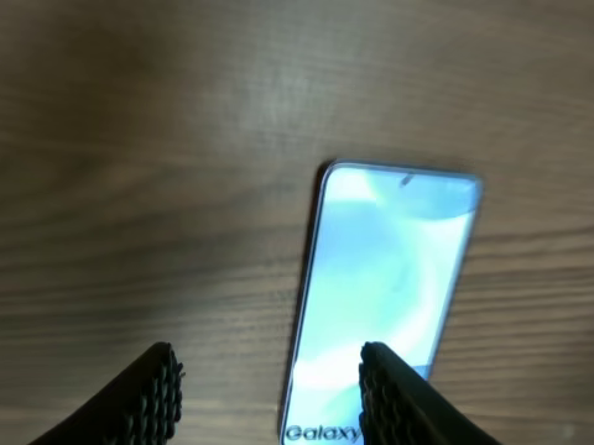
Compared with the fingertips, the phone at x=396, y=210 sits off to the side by 64 mm right.
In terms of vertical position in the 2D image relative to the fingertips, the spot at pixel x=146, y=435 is further down.
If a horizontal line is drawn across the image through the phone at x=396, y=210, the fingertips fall below it.
